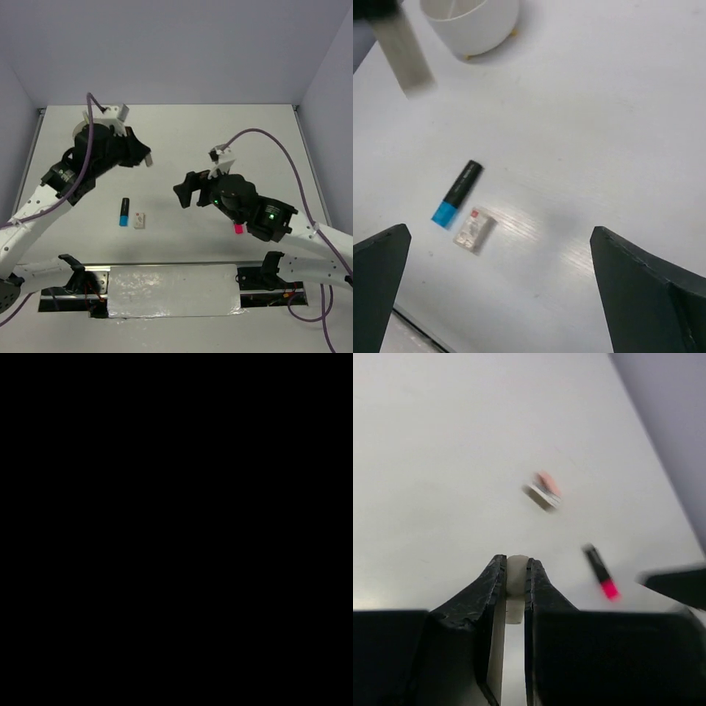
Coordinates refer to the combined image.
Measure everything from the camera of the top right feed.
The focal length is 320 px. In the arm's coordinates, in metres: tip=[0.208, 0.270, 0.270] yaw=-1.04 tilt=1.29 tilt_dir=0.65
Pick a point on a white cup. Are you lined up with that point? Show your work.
White cup: at (471, 20)
Going straight down, the gripper lands at: (586, 288)
Error right in the picture ≈ -0.120 m
Error up in the picture ≈ 0.373 m
Picture right, in the arm's axes = (cos(yaw), sin(yaw)) = (cos(-1.04), sin(-1.04)) = (0.506, -0.862)
Picture up, in the arm's axes = (-sin(yaw), cos(yaw)) = (0.862, 0.506)
Move = error right × picture right + error up × picture up = -0.120 × (0.506, -0.862) + 0.373 × (0.862, 0.506) = (0.261, 0.292) m
New position = tip + move = (0.208, 0.270) + (0.261, 0.292) = (0.469, 0.562) m
Distance to move = √(0.261² + 0.292²) = 0.392 m
Lined up (within 0.02 m)? 0.392 ≥ 0.02, so no
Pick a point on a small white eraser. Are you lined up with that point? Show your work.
Small white eraser: at (474, 229)
Going straight down, the gripper lands at: (586, 288)
Error right in the picture ≈ -0.137 m
Error up in the picture ≈ 0.078 m
Picture right, in the arm's axes = (cos(yaw), sin(yaw)) = (cos(-1.04), sin(-1.04)) = (0.506, -0.862)
Picture up, in the arm's axes = (-sin(yaw), cos(yaw)) = (0.862, 0.506)
Move = error right × picture right + error up × picture up = -0.137 × (0.506, -0.862) + 0.078 × (0.862, 0.506) = (-0.002, 0.158) m
New position = tip + move = (0.208, 0.270) + (-0.002, 0.158) = (0.206, 0.428) m
Distance to move = √((-0.002)² + 0.158²) = 0.158 m
Lined up (within 0.02 m)? 0.158 ≥ 0.02, so no
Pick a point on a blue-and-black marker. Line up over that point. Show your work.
Blue-and-black marker: at (456, 192)
Going straight down, the gripper lands at: (586, 288)
Error right in the picture ≈ -0.168 m
Error up in the picture ≈ 0.135 m
Picture right, in the arm's axes = (cos(yaw), sin(yaw)) = (cos(-1.04), sin(-1.04)) = (0.506, -0.862)
Picture up, in the arm's axes = (-sin(yaw), cos(yaw)) = (0.862, 0.506)
Move = error right × picture right + error up × picture up = -0.168 × (0.506, -0.862) + 0.135 × (0.862, 0.506) = (0.031, 0.213) m
New position = tip + move = (0.208, 0.270) + (0.031, 0.213) = (0.239, 0.483) m
Distance to move = √(0.031² + 0.213²) = 0.215 m
Lined up before moving (within 0.02 m)? 0.215 ≥ 0.02, so no
